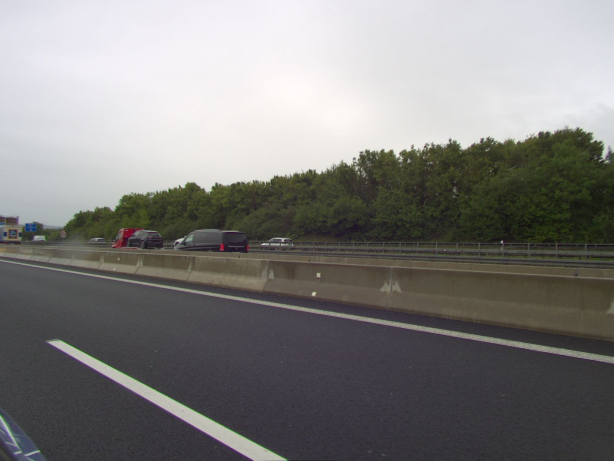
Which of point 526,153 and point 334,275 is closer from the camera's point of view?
point 334,275

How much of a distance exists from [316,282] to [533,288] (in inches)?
168

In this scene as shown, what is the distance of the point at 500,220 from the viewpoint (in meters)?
39.5

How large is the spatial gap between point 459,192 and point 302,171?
1276 inches

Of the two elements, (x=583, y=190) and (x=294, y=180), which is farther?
(x=294, y=180)

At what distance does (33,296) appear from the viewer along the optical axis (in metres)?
9.55

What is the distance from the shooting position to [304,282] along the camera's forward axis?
8826 mm

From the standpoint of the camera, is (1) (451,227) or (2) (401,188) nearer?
(1) (451,227)

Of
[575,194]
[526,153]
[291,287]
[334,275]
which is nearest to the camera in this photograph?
[334,275]

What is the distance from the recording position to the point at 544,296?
19.1ft

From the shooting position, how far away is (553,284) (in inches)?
225

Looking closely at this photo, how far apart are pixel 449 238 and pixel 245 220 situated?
38.1 m

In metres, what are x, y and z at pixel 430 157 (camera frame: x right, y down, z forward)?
(15.52, -8.89, 48.15)

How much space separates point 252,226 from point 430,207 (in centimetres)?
3107

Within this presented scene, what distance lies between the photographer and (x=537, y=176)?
3824 cm

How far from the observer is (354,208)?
49942 mm

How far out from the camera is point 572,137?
39.8 metres

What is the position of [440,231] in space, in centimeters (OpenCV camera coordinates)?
(1560, 7, 4487)

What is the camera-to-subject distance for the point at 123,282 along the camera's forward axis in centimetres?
1252

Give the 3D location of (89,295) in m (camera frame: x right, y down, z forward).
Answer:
(-5.63, 1.64, 9.91)

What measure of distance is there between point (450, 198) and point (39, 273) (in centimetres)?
4050

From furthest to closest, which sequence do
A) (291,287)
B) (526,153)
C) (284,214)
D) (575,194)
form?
1. (284,214)
2. (526,153)
3. (575,194)
4. (291,287)

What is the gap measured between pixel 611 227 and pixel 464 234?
12831 millimetres
